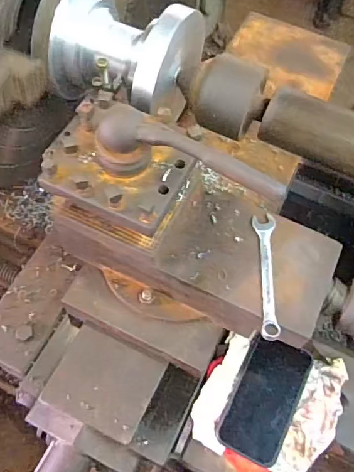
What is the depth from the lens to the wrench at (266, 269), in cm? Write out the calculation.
Edges: (265, 214), (271, 340)
Actual size across the line of sight ≈ 15.0 cm
Size in pixels = √((271 − 265)² + (340 − 214)²) = 126 px
Focal length ≈ 450 px
Depth = focal length × actual size ÷ size in pixels = 450 × 15.0 ÷ 126 = 53.6 cm
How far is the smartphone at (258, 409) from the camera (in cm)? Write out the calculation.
Edges: (286, 343), (242, 455)
Actual size across the line of sight ≈ 15.8 cm
Size in pixels = √((286 − 242)² + (455 − 343)²) = 120 px
Depth = focal length × actual size ÷ size in pixels = 450 × 15.8 ÷ 120 = 59.2 cm
